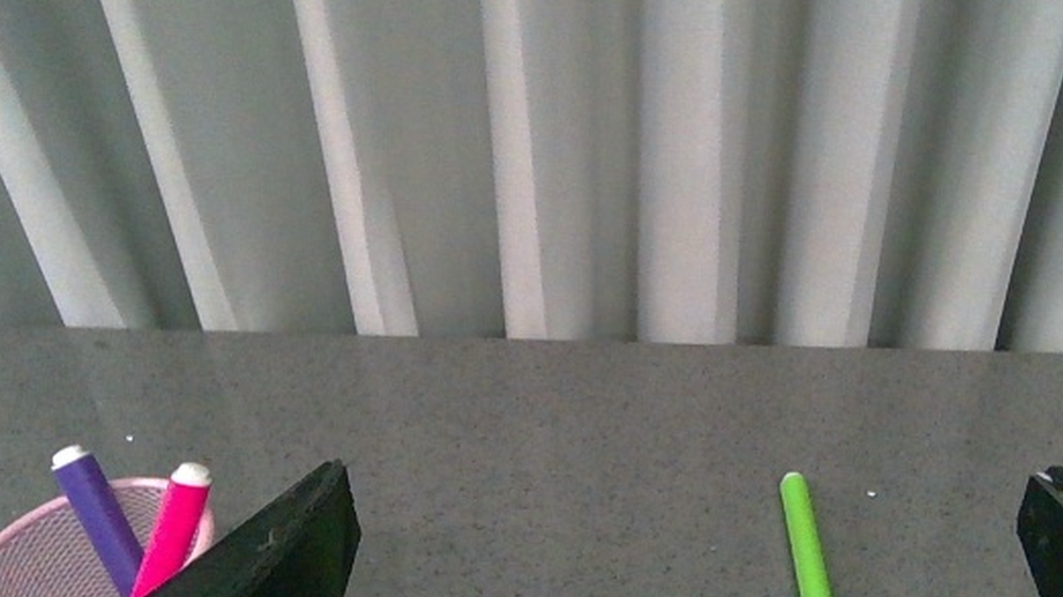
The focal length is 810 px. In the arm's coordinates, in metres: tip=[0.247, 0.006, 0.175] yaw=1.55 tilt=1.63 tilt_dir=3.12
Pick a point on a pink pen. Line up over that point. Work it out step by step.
Pink pen: pixel (165, 524)
Spot straight below the gripper: below the picture
Offset right in the picture ≈ -0.191 m
Offset up in the picture ≈ 0.168 m
Picture right, in the arm's axes = (cos(yaw), sin(yaw)) = (cos(1.55), sin(1.55)) = (0.021, 1.000)
Picture up, in the arm's axes = (-sin(yaw), cos(yaw)) = (-1.000, 0.021)
Move = offset right × picture right + offset up × picture up = -0.191 × (0.021, 1.000) + 0.168 × (-1.000, 0.021) = (-0.172, -0.187) m
New position = tip + move = (0.247, 0.006) + (-0.172, -0.187) = (0.075, -0.181) m
Distance to move = √((-0.172)² + (-0.187)²) = 0.254 m
Lined up before the move (within 0.02 m)? 0.254 ≥ 0.02, so no
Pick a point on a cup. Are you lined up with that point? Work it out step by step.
Cup: pixel (39, 595)
Spot straight below the gripper: below the picture
Offset right in the picture ≈ -0.252 m
Offset up in the picture ≈ 0.165 m
Picture right, in the arm's axes = (cos(yaw), sin(yaw)) = (cos(1.55), sin(1.55)) = (0.021, 1.000)
Picture up, in the arm's axes = (-sin(yaw), cos(yaw)) = (-1.000, 0.021)
Move = offset right × picture right + offset up × picture up = -0.252 × (0.021, 1.000) + 0.165 × (-1.000, 0.021) = (-0.170, -0.249) m
New position = tip + move = (0.247, 0.006) + (-0.170, -0.249) = (0.077, -0.243) m
Distance to move = √((-0.170)² + (-0.249)²) = 0.301 m
Lined up (within 0.02 m)? 0.301 ≥ 0.02, so no
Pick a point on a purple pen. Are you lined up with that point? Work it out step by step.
Purple pen: pixel (96, 516)
Spot straight below the gripper: below the picture
Offset right in the picture ≈ -0.229 m
Offset up in the picture ≈ 0.181 m
Picture right, in the arm's axes = (cos(yaw), sin(yaw)) = (cos(1.55), sin(1.55)) = (0.021, 1.000)
Picture up, in the arm's axes = (-sin(yaw), cos(yaw)) = (-1.000, 0.021)
Move = offset right × picture right + offset up × picture up = -0.229 × (0.021, 1.000) + 0.181 × (-1.000, 0.021) = (-0.186, -0.225) m
New position = tip + move = (0.247, 0.006) + (-0.186, -0.225) = (0.061, -0.219) m
Distance to move = √((-0.186)² + (-0.225)²) = 0.292 m
Lined up (within 0.02 m)? 0.292 ≥ 0.02, so no
